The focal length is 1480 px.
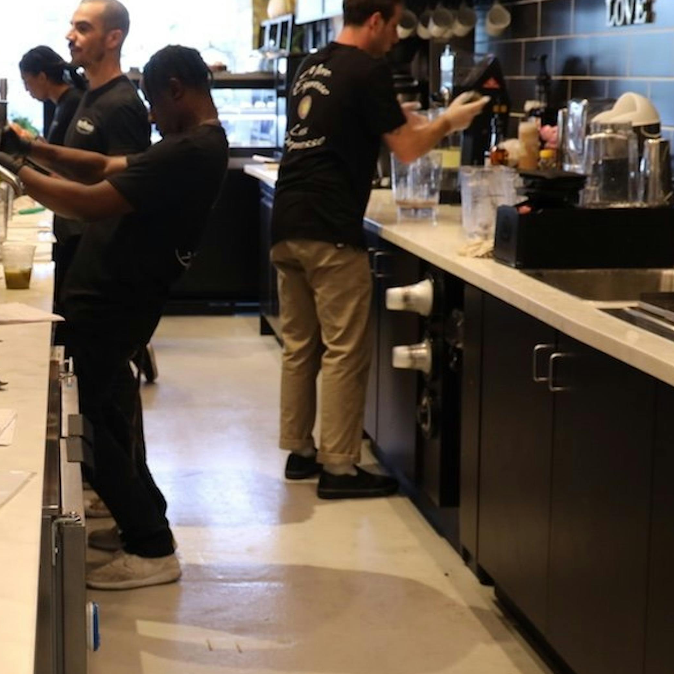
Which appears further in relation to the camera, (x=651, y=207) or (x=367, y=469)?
(x=367, y=469)

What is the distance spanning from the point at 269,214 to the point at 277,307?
2.49 ft

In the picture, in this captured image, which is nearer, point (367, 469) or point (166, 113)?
point (166, 113)

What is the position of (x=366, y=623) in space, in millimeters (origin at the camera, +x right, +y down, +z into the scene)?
(78, 745, 3884)

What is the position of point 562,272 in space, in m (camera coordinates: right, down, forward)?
(0.58, -0.17, 3.77)

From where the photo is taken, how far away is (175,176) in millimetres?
3956

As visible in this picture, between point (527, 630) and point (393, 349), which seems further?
point (393, 349)

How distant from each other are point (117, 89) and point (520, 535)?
2.23 m

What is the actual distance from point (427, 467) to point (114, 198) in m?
1.32

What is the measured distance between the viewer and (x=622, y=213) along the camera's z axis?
3767 mm

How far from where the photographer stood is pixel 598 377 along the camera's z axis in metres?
2.98

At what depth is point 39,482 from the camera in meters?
2.01

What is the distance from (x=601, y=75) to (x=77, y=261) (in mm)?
2009

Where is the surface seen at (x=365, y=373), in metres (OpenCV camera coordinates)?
(0.09, 0.12, 4.96)

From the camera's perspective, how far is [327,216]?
15.7 ft

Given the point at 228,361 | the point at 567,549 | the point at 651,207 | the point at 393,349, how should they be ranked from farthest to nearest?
1. the point at 228,361
2. the point at 393,349
3. the point at 651,207
4. the point at 567,549

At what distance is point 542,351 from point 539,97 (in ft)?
7.89

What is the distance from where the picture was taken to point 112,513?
423 centimetres

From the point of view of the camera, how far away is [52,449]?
227 centimetres

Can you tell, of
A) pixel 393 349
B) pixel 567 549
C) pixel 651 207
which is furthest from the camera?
pixel 393 349

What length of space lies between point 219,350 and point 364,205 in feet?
9.53

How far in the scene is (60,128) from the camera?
6006 mm

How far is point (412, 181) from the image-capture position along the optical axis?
525 centimetres
